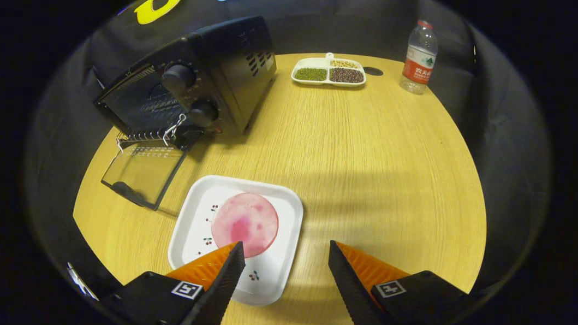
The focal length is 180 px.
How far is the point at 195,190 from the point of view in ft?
0.655

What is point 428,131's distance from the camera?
217mm

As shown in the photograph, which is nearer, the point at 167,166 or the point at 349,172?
the point at 349,172

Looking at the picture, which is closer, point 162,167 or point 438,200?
point 438,200

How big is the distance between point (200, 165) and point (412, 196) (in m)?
0.293

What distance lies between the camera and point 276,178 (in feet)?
0.680

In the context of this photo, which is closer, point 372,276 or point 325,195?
point 372,276

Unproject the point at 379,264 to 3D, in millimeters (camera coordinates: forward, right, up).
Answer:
(87, 61, -77)

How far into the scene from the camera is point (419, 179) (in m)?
0.172

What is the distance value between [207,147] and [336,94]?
0.846 ft

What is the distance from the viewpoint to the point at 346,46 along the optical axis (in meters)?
0.438

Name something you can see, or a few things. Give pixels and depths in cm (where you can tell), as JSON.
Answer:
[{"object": "plastic water bottle", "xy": [418, 58]}, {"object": "wooden table", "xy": [372, 181], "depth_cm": 18.5}, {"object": "square white plate", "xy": [191, 229], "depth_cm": 17.4}, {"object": "black toaster oven", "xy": [197, 76], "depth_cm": 15.0}]

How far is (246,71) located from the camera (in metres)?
0.220

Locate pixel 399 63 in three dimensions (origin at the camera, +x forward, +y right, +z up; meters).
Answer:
(0.399, 0.363, 0.390)

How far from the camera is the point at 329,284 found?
0.412 ft

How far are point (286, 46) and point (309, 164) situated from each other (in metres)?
0.522

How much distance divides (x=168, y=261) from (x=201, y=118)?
0.692 ft

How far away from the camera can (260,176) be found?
21.3cm
